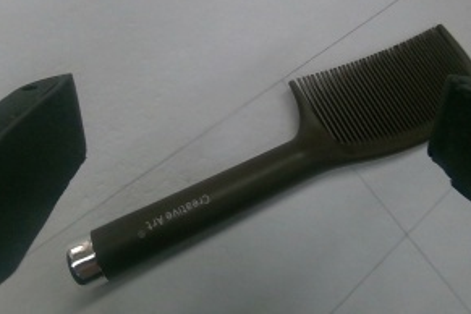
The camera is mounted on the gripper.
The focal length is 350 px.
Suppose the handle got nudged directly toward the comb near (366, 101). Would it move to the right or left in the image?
right
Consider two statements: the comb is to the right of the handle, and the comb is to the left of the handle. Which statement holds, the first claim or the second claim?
the first claim
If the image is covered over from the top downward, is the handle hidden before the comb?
no
